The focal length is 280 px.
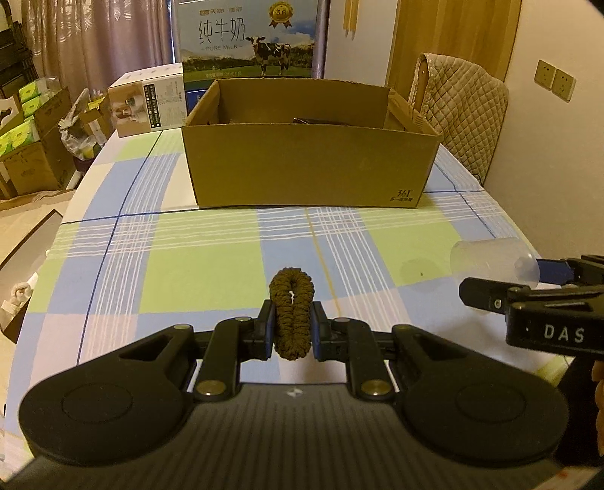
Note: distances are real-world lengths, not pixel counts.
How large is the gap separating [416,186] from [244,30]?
1.400ft

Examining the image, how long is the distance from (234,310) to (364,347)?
220mm

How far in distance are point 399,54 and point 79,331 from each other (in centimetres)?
94.4

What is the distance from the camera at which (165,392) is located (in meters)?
0.054

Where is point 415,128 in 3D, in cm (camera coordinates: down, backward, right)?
(-17.1, -37.9, 18.3)

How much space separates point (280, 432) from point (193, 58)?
60.1cm

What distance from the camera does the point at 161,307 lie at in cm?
27.4

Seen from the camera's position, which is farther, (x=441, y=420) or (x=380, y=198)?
(x=380, y=198)

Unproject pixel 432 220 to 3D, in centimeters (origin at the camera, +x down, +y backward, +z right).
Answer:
(-3.0, -39.4, 21.0)

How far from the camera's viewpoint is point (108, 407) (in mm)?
45

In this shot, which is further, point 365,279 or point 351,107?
point 351,107

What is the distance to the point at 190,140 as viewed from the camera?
0.308 meters

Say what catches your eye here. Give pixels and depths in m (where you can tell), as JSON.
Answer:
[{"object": "brown braided hair tie", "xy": [291, 301]}, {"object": "white product box", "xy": [150, 101], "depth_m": 0.498}, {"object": "quilted chair", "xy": [464, 105], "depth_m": 0.722}, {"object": "open cardboard box", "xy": [308, 166], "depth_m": 0.345}, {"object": "milk carton box", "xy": [248, 38], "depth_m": 0.439}]

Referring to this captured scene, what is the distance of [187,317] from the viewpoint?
27.0 cm

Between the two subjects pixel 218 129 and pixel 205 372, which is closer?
pixel 205 372

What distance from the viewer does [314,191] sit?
377 millimetres

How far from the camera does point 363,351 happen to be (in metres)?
0.078

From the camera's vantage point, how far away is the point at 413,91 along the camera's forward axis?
72.1 centimetres
